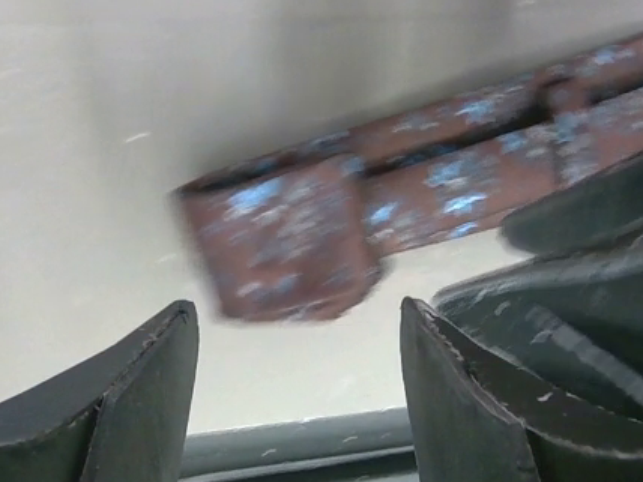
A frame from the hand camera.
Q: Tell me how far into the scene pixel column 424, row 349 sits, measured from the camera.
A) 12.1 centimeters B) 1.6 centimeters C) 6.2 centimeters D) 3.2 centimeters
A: A
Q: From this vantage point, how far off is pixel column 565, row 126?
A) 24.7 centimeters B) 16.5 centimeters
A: A
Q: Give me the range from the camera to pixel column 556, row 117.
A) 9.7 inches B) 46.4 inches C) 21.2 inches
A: A
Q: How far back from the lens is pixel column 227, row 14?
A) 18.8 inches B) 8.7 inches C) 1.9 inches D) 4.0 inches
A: B
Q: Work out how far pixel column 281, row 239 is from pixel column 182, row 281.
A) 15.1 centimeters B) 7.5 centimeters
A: B
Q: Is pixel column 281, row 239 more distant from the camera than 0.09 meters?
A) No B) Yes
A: B
